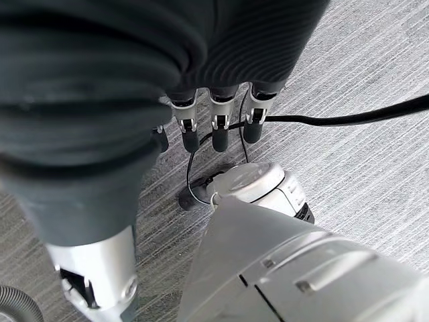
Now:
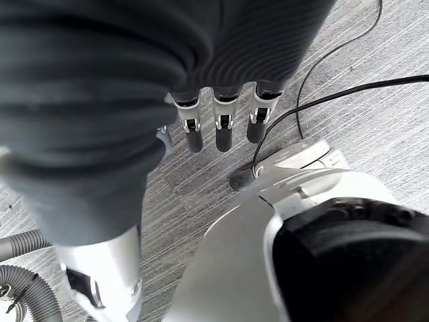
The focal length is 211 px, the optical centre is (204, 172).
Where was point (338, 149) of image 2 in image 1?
[278, 162]
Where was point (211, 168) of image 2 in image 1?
[157, 187]
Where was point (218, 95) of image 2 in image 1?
on the gripper
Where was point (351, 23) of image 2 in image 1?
hidden
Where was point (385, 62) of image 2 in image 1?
[313, 81]
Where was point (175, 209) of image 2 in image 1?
hidden
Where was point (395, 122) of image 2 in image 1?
[324, 136]
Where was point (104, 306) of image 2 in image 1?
on the gripper
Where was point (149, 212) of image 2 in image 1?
hidden
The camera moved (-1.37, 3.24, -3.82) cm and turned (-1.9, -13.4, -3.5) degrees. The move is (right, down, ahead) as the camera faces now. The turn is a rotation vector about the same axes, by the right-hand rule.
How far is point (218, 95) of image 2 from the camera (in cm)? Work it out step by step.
Same point in image 1: it moves with the camera, so can't triangulate
Depth by eye ≈ 16.5 cm
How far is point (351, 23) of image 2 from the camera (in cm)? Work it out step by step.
Same point in image 1: hidden, so can't triangulate
Depth by eye ≈ 50.1 cm
